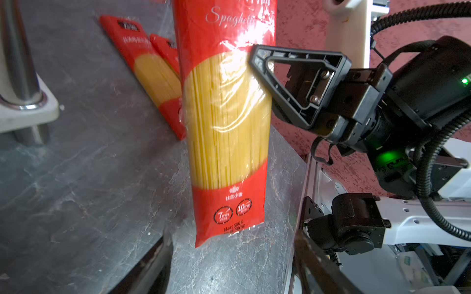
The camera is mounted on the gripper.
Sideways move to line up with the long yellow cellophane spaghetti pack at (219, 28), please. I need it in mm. 8 millimeters to the left
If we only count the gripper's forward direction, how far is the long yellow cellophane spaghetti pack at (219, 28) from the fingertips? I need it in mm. ~81 millimeters
